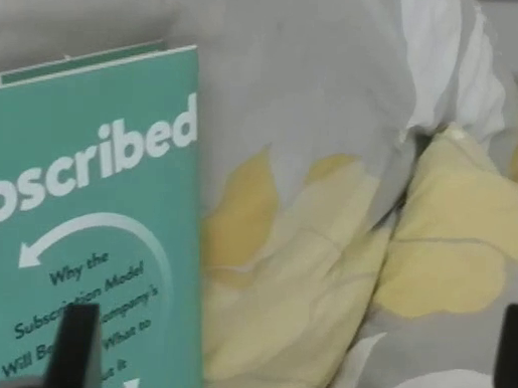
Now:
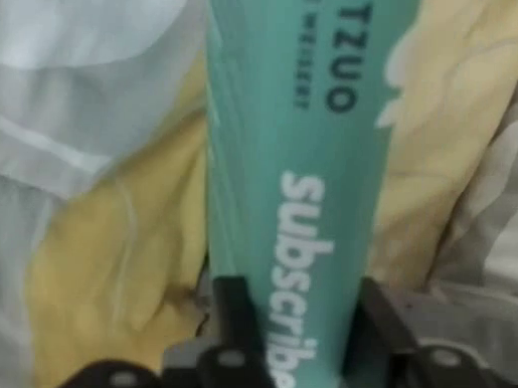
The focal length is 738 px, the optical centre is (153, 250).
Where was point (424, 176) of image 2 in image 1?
[292, 383]
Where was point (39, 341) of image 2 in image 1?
out of view
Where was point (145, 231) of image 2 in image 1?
out of view
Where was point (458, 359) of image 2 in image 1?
on the gripper
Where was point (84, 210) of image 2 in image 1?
out of view
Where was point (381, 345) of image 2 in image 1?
on the gripper
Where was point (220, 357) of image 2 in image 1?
on the gripper
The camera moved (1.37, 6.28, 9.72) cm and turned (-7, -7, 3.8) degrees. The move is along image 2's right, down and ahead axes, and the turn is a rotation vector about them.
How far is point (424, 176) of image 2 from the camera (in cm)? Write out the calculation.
Match in image 1: (292, 383)
Lens distortion: small
Corrected for the turn = (292, 383) rotated by (7, 7, -3.8) degrees = (391, 282)
Shift in y = 282 - 176 = 106 px
Pixels from centre = 282 - 250 = 32 px
Depth = (focal length * move down - pixels from centre * move ahead) / shift = (738 * 6.28 - 32 * 9.72) / 106 = (4634.64 - 311.04) / 106 = 4323.6 / 106 = 40.8 cm
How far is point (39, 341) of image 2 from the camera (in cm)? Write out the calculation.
Match in image 1: out of view, so can't triangulate
Estimated depth: about 29.8 cm
